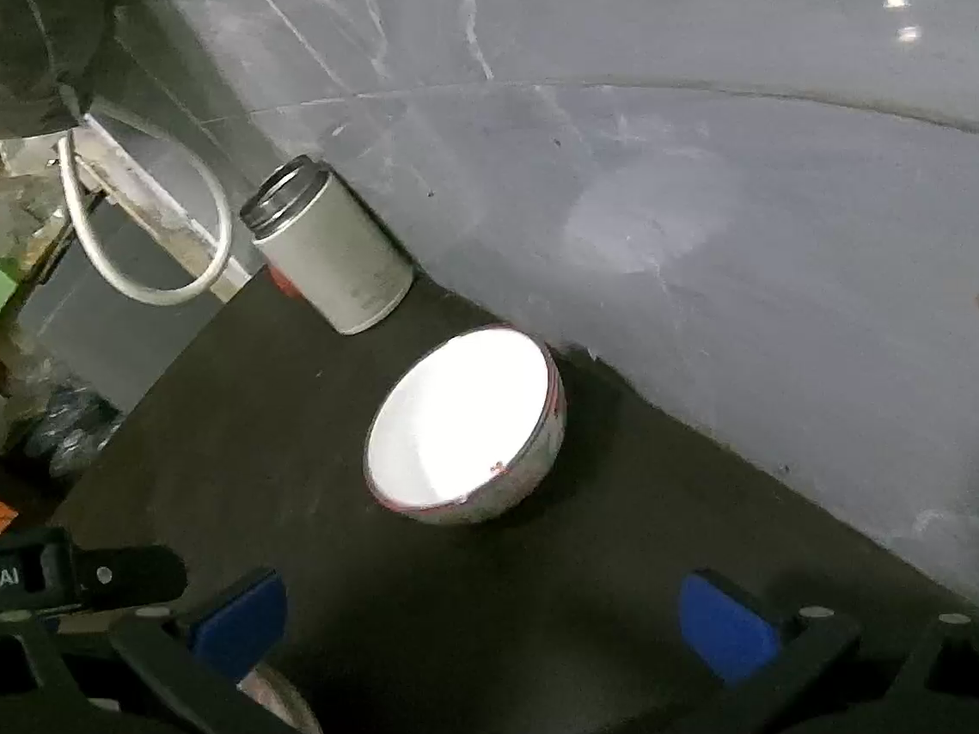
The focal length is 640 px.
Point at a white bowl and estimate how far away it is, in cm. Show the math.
Location: (468, 431)
Endpoints: (423, 521), (518, 331)
Size in the image = √((518 - 423)² + (521 - 331)²) = 212 px
Real size ≈ 7.7 cm
Distance = focal length × real size / size in the image = 640 × 7.7 / 212 = 23.2 cm
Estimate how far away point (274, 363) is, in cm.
43.3
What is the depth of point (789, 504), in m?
0.18
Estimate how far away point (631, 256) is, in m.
0.15
